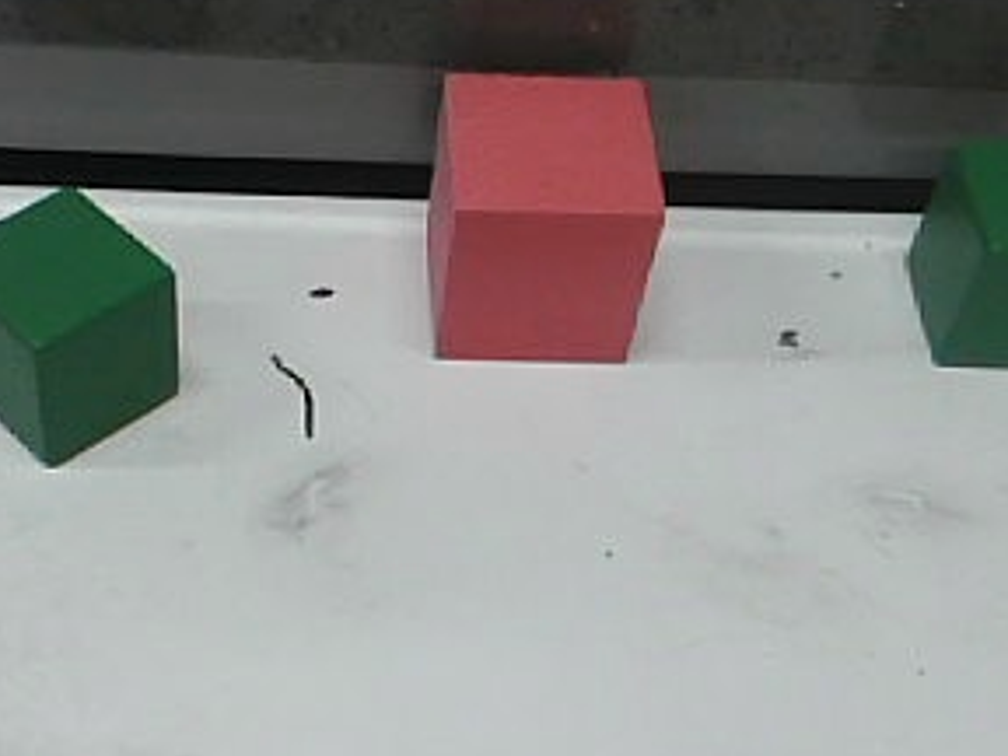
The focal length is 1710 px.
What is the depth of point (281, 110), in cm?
53.9
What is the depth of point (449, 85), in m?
0.500
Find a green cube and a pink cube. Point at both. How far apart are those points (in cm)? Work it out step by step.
Green cube: at (54, 295), depth: about 45.6 cm
Pink cube: at (544, 225), depth: about 47.2 cm
Gap across the image: about 13.4 cm
Depth gap = 47.2 - 45.6 = 1.6 cm
Straight-line distance = sqrt(gap across the image^2 + depth gap^2) = sqrt(13.4^2 + 1.6^2) = 13.5 cm
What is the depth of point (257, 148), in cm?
55.5
